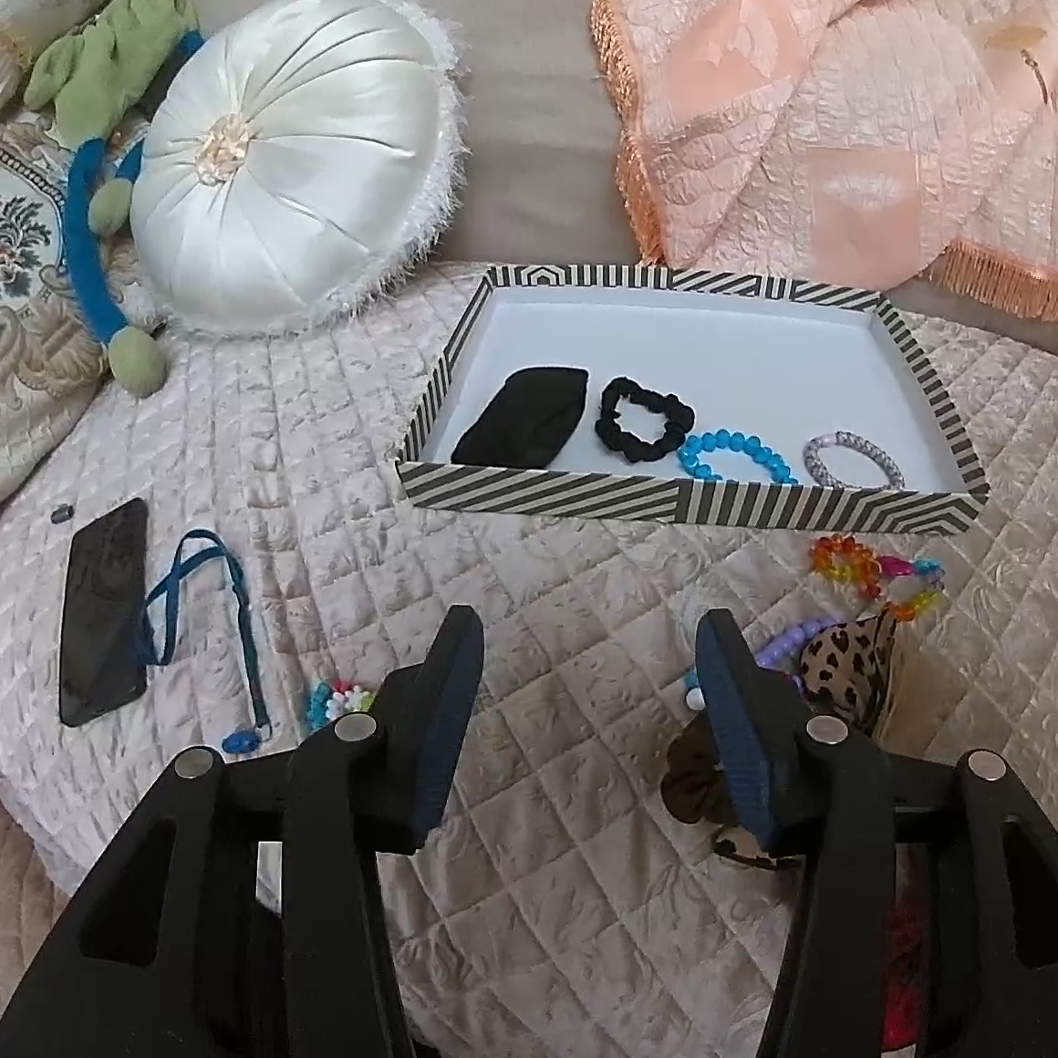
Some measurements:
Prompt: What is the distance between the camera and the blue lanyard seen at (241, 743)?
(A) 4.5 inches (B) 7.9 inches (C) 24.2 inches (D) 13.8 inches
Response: B

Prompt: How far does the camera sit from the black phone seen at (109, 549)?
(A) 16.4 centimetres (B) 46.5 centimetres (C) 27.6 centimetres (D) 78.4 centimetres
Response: C

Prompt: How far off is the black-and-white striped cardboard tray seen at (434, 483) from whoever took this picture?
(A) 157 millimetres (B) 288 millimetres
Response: B

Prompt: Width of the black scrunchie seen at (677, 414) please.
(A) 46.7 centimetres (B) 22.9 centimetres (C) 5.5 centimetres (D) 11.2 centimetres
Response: C

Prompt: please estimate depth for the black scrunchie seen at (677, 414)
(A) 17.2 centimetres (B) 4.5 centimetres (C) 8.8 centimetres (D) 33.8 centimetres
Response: D

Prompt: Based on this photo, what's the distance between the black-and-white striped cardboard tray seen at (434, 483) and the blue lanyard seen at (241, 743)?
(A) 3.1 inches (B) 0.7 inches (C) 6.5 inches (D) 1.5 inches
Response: C

